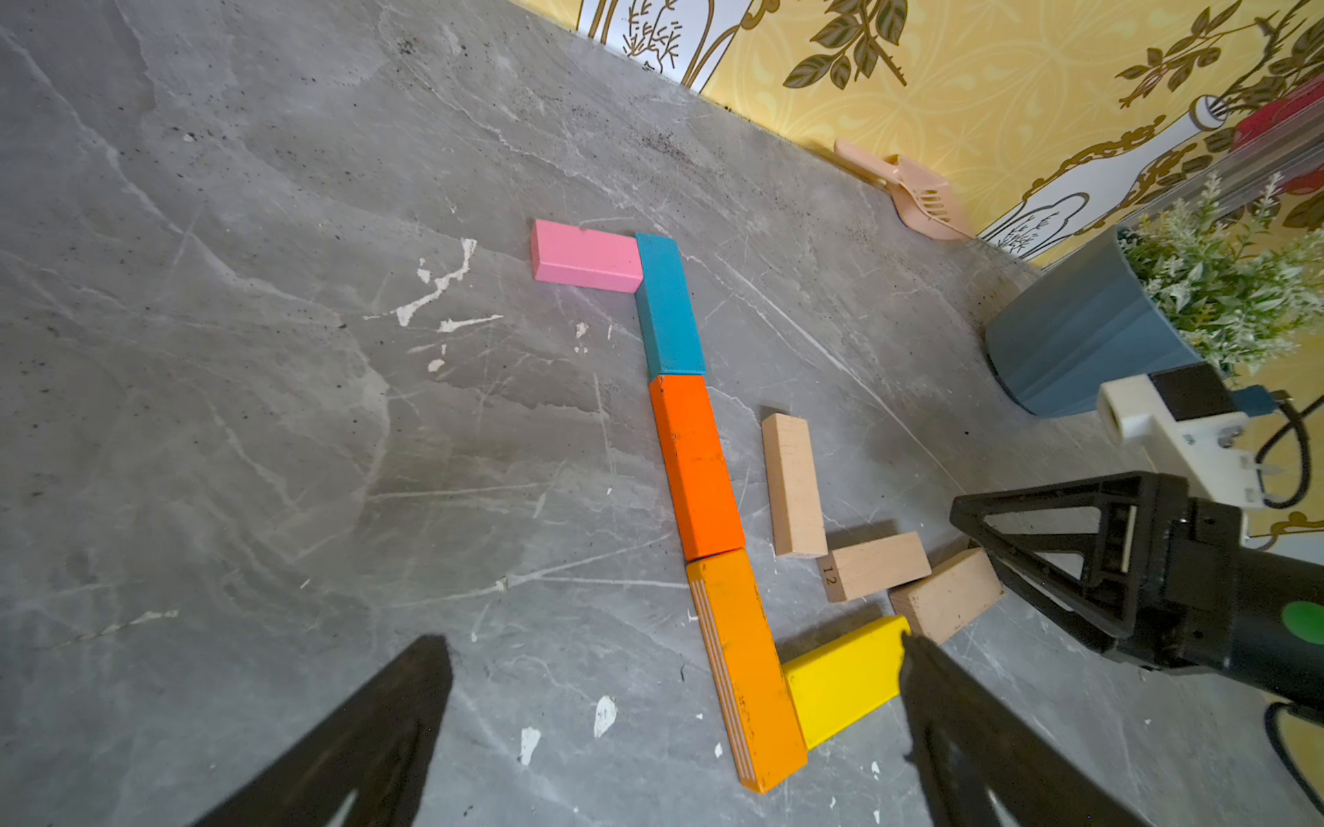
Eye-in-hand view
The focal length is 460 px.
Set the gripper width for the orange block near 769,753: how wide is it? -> 3.1 cm
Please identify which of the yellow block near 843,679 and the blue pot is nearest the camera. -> The yellow block
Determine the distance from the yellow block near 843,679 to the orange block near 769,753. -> 5.2 cm
